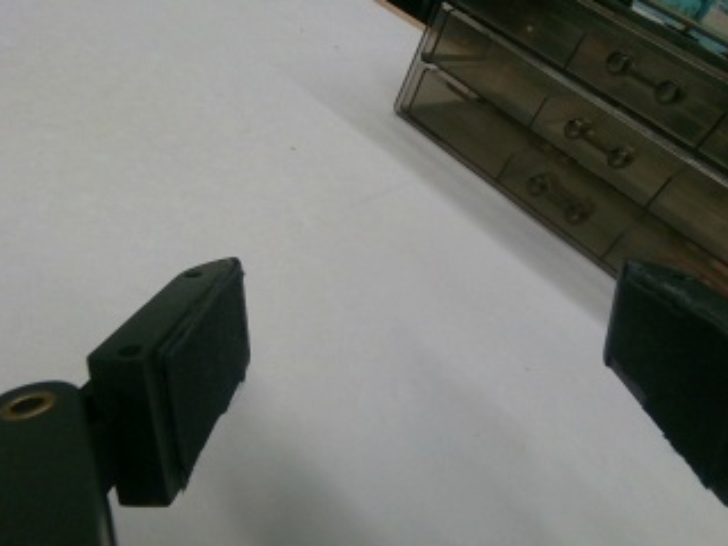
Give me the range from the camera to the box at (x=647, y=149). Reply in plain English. The distance from the camera to the box at (x=647, y=149) is 8.7 inches.
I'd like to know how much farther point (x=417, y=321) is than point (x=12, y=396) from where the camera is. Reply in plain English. With point (x=12, y=396) set to zero depth, point (x=417, y=321) sits at 4.6 inches.
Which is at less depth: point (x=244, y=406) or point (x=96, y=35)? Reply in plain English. Of point (x=244, y=406) and point (x=96, y=35), the one in front from the camera's view is point (x=244, y=406).
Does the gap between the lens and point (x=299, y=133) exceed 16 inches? No
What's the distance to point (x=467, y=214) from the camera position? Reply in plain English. The estimated depth of point (x=467, y=214) from the camera is 9.8 inches.
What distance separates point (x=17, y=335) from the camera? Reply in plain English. From the look of it, point (x=17, y=335) is 5.2 inches from the camera.
